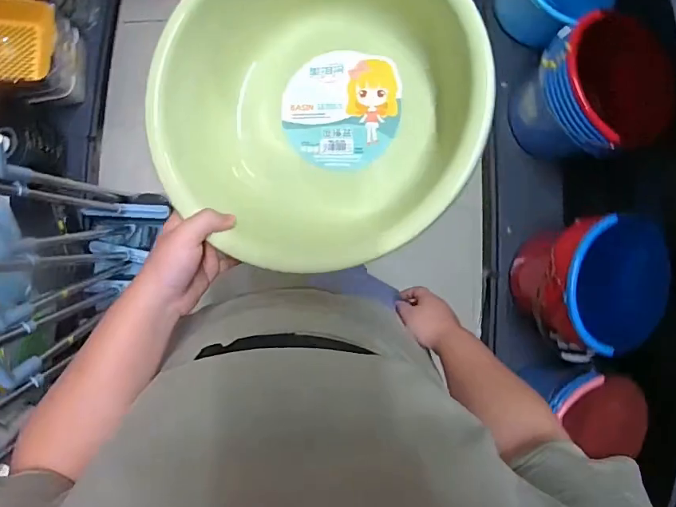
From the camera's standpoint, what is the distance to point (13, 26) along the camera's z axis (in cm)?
101.1

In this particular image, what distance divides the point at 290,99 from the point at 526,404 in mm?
417

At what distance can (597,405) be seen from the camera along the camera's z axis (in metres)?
1.083

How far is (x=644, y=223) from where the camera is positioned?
102.4cm

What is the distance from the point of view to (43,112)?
1114 millimetres

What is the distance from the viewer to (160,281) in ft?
1.387

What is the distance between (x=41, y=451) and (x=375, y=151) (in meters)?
0.447

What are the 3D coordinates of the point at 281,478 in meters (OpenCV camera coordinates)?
(-0.029, 0.126, 0.253)

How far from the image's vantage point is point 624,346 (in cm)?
105.7

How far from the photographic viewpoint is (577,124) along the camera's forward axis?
40.84 inches

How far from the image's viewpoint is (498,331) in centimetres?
141.6

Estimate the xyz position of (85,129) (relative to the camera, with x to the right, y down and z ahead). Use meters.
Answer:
(-0.750, -0.353, 1.293)

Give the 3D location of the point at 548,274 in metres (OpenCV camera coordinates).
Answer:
(0.493, 0.061, 1.084)

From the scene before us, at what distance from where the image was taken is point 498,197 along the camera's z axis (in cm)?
143.5
